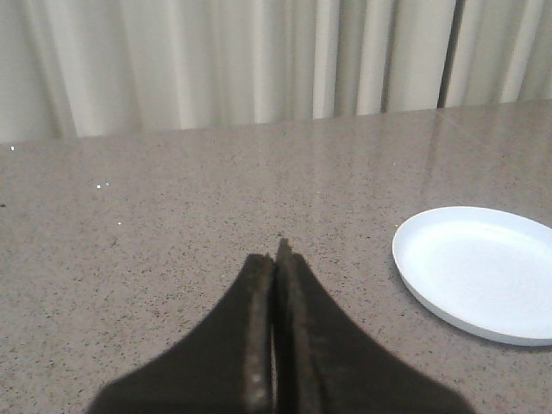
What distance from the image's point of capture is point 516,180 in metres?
0.567

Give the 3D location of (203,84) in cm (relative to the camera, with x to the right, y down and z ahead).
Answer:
(-12.7, -17.8, 73.2)

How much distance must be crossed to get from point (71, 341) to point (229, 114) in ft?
1.666

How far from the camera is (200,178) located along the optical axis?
1.952 feet

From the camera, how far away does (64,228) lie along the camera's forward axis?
49.3cm

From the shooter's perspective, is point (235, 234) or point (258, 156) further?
point (258, 156)

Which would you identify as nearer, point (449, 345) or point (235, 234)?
point (449, 345)

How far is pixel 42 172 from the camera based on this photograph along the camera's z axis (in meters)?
0.621

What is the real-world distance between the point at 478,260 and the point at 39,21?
2.266 feet

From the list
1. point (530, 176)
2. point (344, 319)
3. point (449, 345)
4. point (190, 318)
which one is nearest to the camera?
point (344, 319)

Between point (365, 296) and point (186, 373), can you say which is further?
point (365, 296)

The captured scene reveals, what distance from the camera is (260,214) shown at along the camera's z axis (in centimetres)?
50.9

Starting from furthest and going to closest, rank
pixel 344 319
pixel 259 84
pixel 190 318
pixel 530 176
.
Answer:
pixel 259 84
pixel 530 176
pixel 190 318
pixel 344 319

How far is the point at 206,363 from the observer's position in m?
0.066

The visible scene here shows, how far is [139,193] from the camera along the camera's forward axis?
0.561 m

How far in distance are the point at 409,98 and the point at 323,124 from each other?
0.190m

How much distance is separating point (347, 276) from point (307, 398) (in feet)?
1.161

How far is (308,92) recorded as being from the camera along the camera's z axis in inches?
30.57

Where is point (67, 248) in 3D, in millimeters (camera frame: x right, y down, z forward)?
(-226, 66, 460)

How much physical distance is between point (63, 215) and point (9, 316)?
0.542ft

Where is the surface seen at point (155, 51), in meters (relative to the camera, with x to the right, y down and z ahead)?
(-0.198, -0.223, 0.694)

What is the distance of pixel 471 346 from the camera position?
0.338 meters

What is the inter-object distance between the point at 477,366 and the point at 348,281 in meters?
0.125
